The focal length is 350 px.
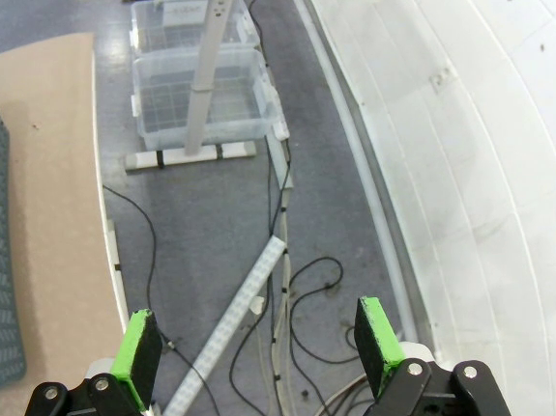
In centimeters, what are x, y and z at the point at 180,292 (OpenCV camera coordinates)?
(-32.8, 28.4, 112.6)

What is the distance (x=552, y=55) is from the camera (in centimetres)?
63.9

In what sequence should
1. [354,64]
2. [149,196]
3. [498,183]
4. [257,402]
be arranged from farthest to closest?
[354,64] > [149,196] > [257,402] > [498,183]

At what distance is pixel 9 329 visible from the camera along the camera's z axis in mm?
235

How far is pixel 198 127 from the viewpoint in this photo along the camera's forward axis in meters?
1.117

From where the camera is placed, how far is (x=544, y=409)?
734 mm

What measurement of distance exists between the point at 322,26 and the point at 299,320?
145.5 centimetres

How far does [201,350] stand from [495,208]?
104.3 centimetres

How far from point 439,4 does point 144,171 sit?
1.202 metres

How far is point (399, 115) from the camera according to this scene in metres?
1.284

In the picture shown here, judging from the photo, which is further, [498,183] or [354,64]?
[354,64]

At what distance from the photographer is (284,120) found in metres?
1.452

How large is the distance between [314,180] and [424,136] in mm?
468

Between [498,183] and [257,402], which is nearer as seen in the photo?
[498,183]

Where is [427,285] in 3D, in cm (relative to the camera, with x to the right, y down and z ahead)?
(58.9, 29.9, 127.2)

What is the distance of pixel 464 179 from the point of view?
3.401 feet

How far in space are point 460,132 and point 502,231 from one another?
34.1 centimetres

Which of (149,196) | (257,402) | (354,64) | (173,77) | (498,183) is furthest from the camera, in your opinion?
(354,64)

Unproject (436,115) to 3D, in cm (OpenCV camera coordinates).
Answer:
(54.7, -32.5, 110.5)

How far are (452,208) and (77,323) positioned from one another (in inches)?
45.27

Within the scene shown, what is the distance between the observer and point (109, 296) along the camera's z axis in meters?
0.294

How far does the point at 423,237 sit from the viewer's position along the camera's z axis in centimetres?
127.2

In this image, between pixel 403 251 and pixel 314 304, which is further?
pixel 403 251
